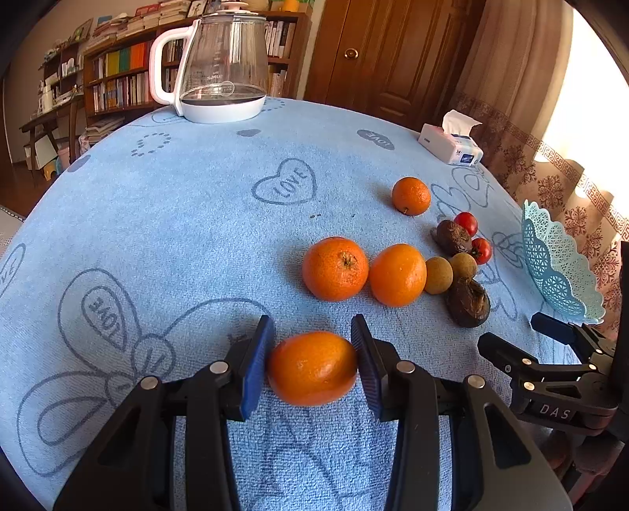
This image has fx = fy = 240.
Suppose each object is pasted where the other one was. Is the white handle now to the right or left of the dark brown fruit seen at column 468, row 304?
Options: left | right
right
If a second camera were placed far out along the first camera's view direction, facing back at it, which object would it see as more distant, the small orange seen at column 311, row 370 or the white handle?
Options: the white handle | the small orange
the small orange
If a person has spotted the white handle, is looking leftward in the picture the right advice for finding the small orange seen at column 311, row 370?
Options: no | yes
no
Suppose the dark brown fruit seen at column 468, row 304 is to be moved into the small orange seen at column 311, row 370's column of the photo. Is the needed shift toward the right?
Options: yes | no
no
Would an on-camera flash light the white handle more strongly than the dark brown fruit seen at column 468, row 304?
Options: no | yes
no
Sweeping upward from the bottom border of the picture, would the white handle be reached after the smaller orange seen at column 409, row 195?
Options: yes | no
yes
